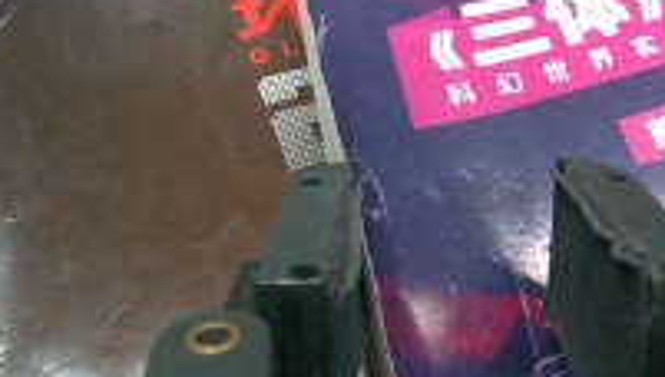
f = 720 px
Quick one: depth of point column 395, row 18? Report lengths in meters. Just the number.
0.142
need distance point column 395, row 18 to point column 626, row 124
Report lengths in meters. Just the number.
0.049
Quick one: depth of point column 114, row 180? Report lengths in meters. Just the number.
0.124
